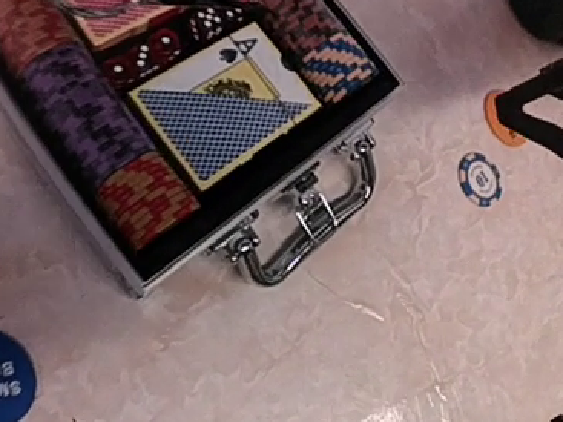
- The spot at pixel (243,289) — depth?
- 0.289 m.
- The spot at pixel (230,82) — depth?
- 0.288 m.
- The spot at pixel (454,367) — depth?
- 0.326 m.
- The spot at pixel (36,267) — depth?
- 0.251 m.
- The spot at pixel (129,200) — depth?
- 0.235 m.
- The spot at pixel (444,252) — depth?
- 0.345 m.
